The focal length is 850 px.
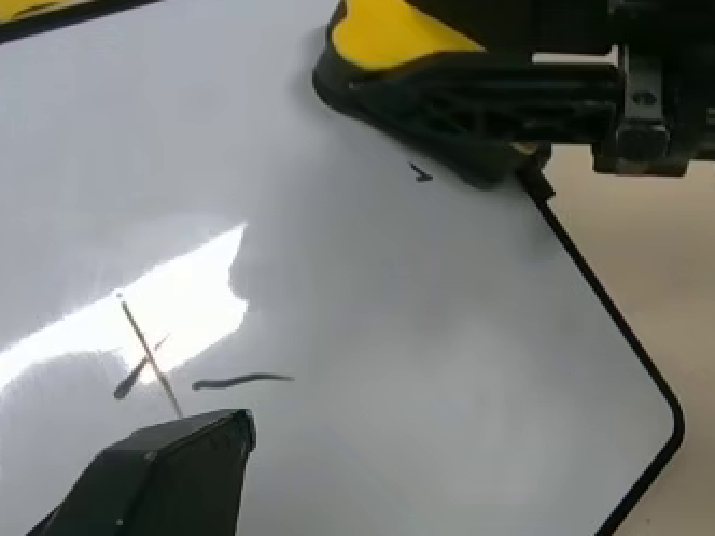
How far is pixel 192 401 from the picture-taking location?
20.0 centimetres

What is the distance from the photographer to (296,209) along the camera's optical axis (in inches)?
9.29

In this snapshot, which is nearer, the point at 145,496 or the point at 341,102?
the point at 145,496

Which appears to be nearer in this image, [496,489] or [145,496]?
[145,496]

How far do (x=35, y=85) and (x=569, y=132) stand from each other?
129mm

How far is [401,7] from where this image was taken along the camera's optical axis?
24.5cm

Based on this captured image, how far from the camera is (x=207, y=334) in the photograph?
0.683 feet

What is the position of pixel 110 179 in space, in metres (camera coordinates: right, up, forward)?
(-0.057, 0.020, 0.211)

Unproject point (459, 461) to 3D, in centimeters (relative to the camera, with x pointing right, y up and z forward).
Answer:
(2.8, -5.4, 23.3)

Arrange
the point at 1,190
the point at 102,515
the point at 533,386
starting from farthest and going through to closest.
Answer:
1. the point at 533,386
2. the point at 1,190
3. the point at 102,515

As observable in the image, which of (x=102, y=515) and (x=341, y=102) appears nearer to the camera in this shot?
(x=102, y=515)

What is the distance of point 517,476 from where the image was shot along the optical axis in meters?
0.241

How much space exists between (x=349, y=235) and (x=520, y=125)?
5.5 centimetres

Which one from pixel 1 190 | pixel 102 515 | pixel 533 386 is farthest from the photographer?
pixel 533 386

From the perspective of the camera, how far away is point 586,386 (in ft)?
0.889

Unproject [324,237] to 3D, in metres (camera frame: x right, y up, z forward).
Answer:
(-0.009, 0.008, 0.237)

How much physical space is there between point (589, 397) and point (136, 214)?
150 mm

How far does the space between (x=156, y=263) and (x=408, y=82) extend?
80mm

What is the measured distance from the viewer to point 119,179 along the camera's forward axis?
21.2 centimetres

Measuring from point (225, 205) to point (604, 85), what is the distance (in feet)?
0.330

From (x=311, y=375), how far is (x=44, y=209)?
0.236 ft

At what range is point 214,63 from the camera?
0.238 meters

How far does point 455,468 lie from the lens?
23.1cm
